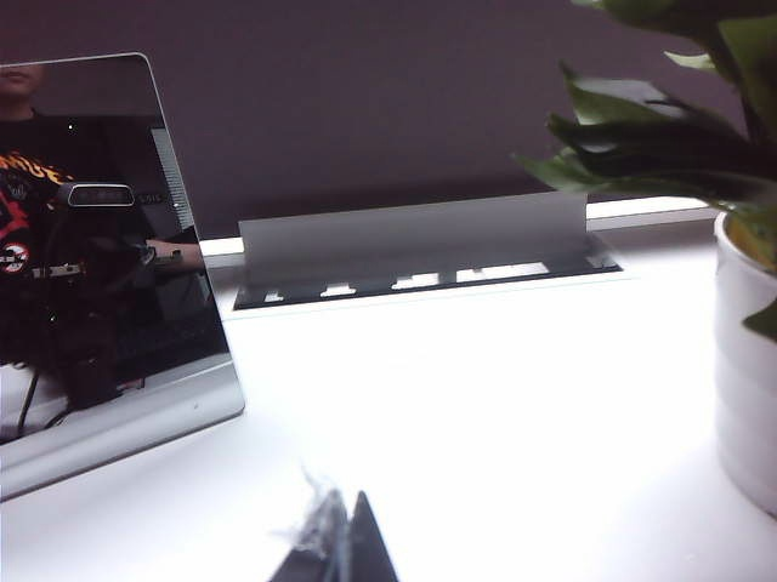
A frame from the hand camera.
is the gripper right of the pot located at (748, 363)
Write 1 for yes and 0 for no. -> 0
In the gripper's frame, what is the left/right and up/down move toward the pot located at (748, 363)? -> right 167 millimetres / down 71 millimetres
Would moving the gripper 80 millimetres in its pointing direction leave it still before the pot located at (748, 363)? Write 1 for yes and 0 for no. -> 1
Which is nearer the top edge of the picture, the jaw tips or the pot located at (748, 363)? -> the pot located at (748, 363)
